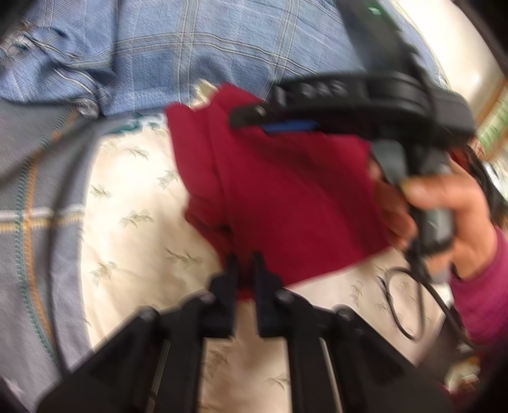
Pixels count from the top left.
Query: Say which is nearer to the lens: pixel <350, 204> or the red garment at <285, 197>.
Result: The red garment at <285, 197>
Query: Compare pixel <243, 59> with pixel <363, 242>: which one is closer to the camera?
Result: Pixel <363, 242>
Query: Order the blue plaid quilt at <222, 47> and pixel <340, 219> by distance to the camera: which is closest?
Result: Pixel <340, 219>
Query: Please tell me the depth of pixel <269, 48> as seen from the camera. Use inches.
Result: Approx. 8.6 in
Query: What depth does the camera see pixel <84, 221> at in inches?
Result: Approx. 4.9 in
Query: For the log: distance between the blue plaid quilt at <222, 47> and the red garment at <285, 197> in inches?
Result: Approx. 9.0 in
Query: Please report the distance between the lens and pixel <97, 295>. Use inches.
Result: Approx. 3.9 in
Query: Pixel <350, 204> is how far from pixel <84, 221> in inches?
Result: Approx. 9.8 in
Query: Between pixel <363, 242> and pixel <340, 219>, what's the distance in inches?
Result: Approx. 1.5 in
